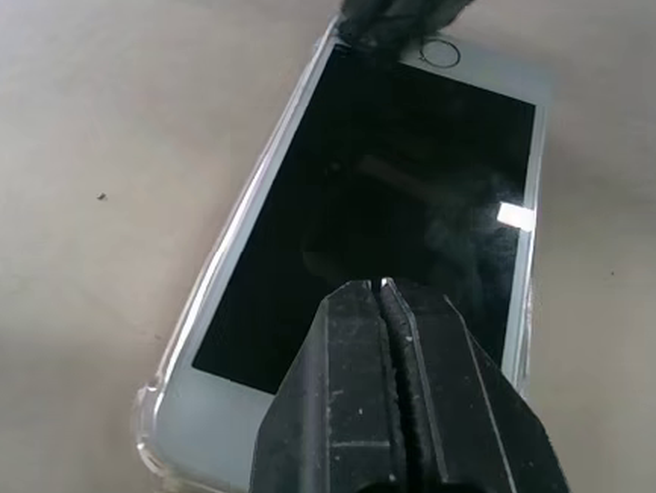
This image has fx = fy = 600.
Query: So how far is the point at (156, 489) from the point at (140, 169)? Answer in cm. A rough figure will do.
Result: Close to 7 cm.
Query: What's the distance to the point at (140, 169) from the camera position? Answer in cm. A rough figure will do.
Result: 13 cm or so.
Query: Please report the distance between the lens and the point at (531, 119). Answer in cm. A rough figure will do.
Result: Around 14 cm.
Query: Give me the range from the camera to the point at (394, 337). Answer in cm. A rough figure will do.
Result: Maybe 8 cm.
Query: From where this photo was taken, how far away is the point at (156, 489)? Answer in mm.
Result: I'd estimate 90 mm.
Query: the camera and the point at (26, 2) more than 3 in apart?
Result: Yep
